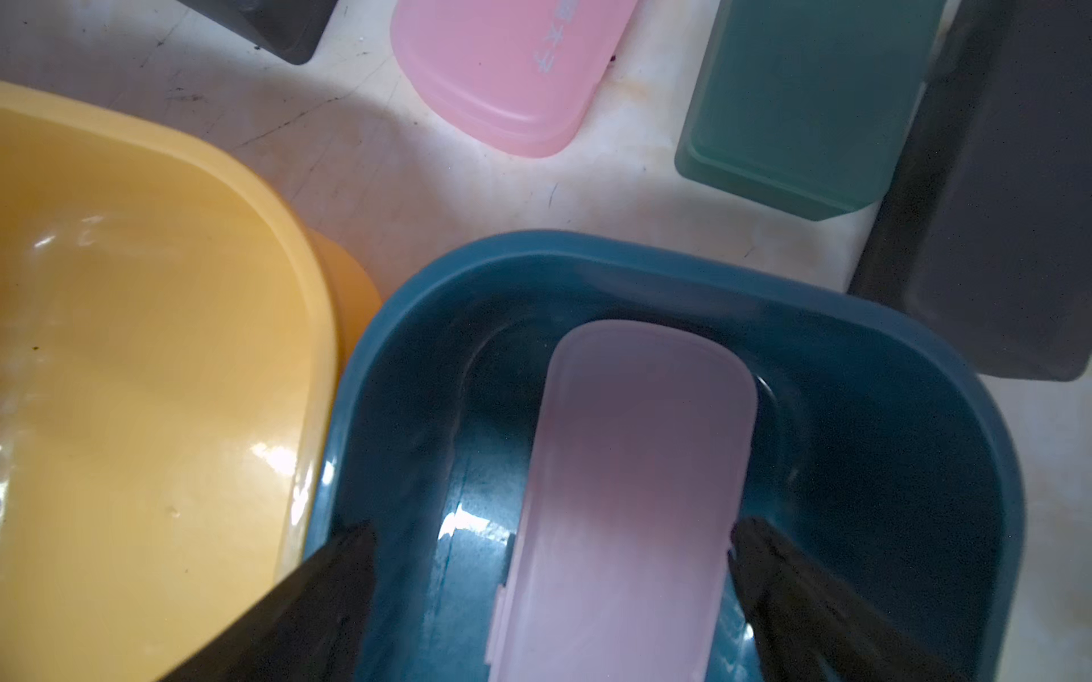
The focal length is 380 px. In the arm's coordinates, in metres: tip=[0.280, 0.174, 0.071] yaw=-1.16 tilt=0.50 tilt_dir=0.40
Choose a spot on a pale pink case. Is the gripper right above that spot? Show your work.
Pale pink case: pixel (638, 472)
Where the gripper would land: (561, 491)
Error right in the image ≈ 0.028 m
Error up in the image ≈ 0.007 m
Image right, in the arm's axes = (cos(yaw), sin(yaw)) = (cos(-1.16), sin(-1.16)) = (0.399, -0.917)
Image up, in the arm's axes = (-sin(yaw), cos(yaw)) = (0.917, 0.399)
Move = error right × image right + error up × image up = 0.028 × (0.399, -0.917) + 0.007 × (0.917, 0.399) = (0.018, -0.023) m
Goal = tip + move = (0.280, 0.174) + (0.018, -0.023) = (0.298, 0.151) m
Distance to move = √(0.018² + (-0.023)²) = 0.029 m
Lined up (within 0.02 m)? 0.029 ≥ 0.02, so no
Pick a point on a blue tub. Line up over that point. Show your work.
Blue tub: pixel (886, 414)
Where the gripper would land: (561, 491)
Error right in the image ≈ 0.099 m
Error up in the image ≈ 0.030 m
Image right, in the arm's axes = (cos(yaw), sin(yaw)) = (cos(-1.16), sin(-1.16)) = (0.399, -0.917)
Image up, in the arm's axes = (-sin(yaw), cos(yaw)) = (0.917, 0.399)
Move = error right × image right + error up × image up = 0.099 × (0.399, -0.917) + 0.030 × (0.917, 0.399) = (0.067, -0.079) m
Goal = tip + move = (0.280, 0.174) + (0.067, -0.079) = (0.347, 0.095) m
Distance to move = √(0.067² + (-0.079)²) = 0.104 m
Lined up to begin with (within 0.02 m)? 0.104 ≥ 0.02, so no
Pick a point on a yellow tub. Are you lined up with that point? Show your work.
Yellow tub: pixel (148, 384)
Where the gripper would land: (561, 491)
Error right in the image ≈ -0.168 m
Error up in the image ≈ 0.034 m
Image right, in the arm's axes = (cos(yaw), sin(yaw)) = (cos(-1.16), sin(-1.16)) = (0.399, -0.917)
Image up, in the arm's axes = (-sin(yaw), cos(yaw)) = (0.917, 0.399)
Move = error right × image right + error up × image up = -0.168 × (0.399, -0.917) + 0.034 × (0.917, 0.399) = (-0.036, 0.168) m
Goal = tip + move = (0.280, 0.174) + (-0.036, 0.168) = (0.244, 0.342) m
Distance to move = √((-0.036)² + 0.168²) = 0.172 m
Lined up (within 0.02 m)? 0.172 ≥ 0.02, so no
